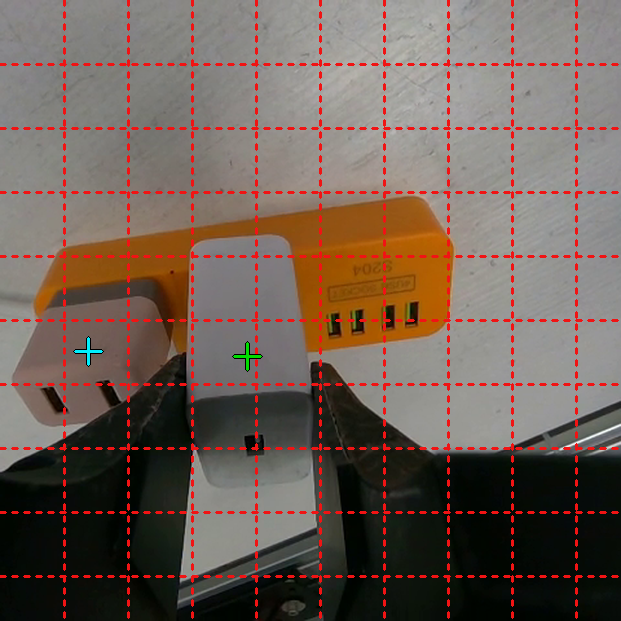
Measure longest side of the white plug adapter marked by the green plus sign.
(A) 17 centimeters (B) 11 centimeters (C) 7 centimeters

(C) 7 centimeters

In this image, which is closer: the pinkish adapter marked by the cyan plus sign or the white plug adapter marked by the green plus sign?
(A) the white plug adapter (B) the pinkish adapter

(A) the white plug adapter

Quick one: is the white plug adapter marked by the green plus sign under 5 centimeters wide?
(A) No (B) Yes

(B) Yes

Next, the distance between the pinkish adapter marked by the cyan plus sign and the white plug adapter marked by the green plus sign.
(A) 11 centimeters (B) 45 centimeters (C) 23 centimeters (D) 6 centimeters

(D) 6 centimeters

